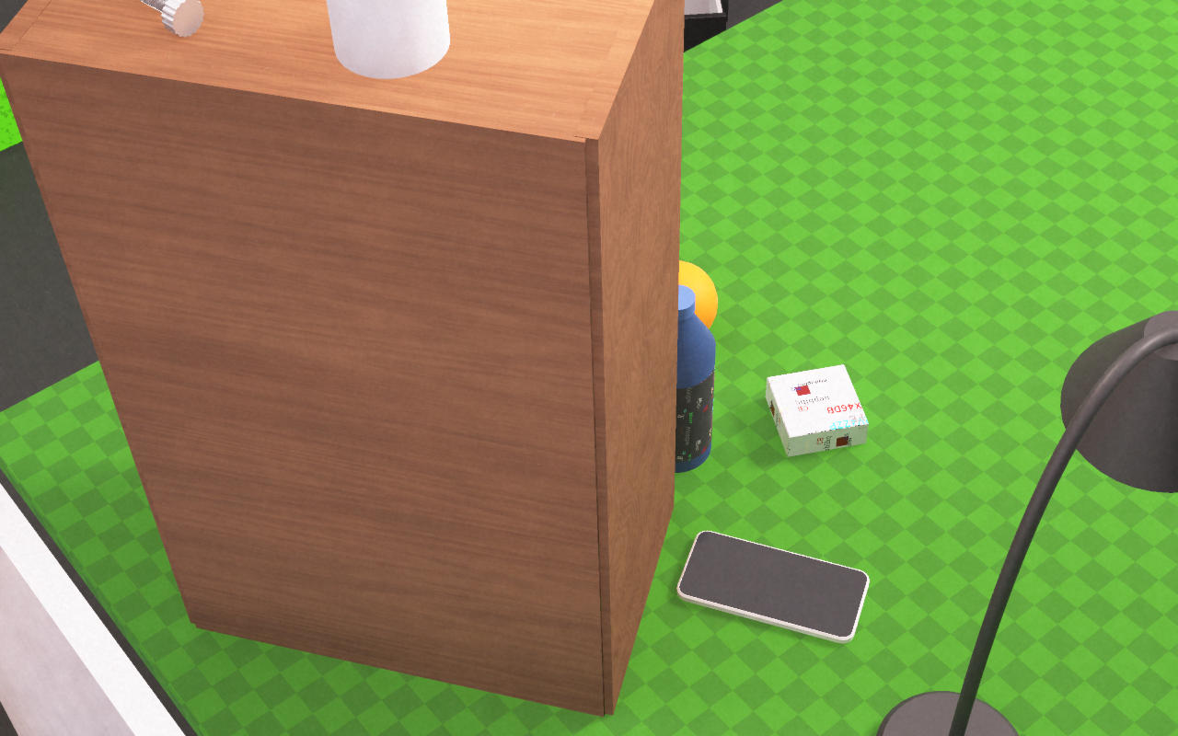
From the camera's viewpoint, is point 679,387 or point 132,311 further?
point 679,387

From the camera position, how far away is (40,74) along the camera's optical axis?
39.41 inches

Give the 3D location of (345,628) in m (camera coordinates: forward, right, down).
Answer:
(1.375, -0.197, 0.212)

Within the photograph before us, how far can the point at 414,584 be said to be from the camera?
4.264ft

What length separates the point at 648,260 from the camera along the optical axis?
115.6 centimetres

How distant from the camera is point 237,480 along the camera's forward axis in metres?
1.259

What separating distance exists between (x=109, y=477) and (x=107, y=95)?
2.074 feet

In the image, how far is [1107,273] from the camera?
170.0 cm

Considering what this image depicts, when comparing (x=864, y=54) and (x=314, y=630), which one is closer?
(x=314, y=630)

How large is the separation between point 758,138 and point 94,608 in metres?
1.175

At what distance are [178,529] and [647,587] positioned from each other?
0.391 meters

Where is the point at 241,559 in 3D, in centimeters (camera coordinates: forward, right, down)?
(133.9, -27.4, 15.2)

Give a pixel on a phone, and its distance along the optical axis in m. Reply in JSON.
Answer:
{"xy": [774, 586], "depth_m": 1.443}

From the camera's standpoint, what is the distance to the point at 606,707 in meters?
1.365

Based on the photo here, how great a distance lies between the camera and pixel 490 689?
1.385 meters

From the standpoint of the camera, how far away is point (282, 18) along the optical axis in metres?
1.013

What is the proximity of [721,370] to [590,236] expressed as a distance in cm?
65.6

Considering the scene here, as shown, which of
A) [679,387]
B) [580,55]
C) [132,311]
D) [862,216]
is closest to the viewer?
[580,55]
